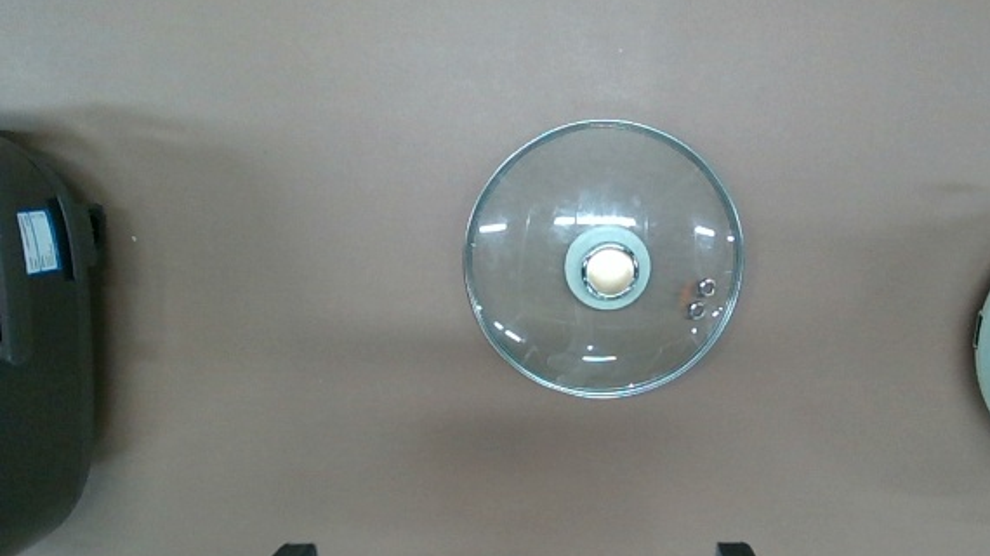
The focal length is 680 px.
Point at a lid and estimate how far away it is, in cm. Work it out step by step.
Pixel: (603, 254)
Edges: (505, 357), (703, 160)
Apparent size = √((703 − 505)² + (357 − 160)²) = 279 px
True size ≈ 23.9 cm
Distance from the camera = focal length × true size / apparent size = 680 × 23.9 / 279 = 58.3 cm
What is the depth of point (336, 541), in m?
0.62
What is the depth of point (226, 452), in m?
0.61
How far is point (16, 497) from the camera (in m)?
0.47
